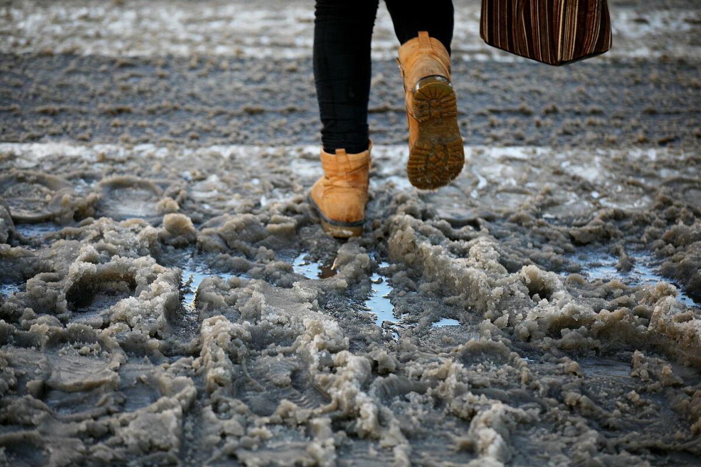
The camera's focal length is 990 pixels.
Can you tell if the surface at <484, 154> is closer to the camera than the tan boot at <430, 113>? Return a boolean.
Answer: False
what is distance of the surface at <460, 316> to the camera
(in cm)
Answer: The surface at <460, 316> has a depth from the camera of 173.4 cm.
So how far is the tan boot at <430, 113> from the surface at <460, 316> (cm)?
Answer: As the crow flies, the tan boot at <430, 113> to the surface at <460, 316> is 36.1 cm.
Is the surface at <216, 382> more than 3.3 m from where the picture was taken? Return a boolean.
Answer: False
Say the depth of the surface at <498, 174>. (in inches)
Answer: In camera coordinates, the surface at <498, 174> has a depth of 90.8 in.
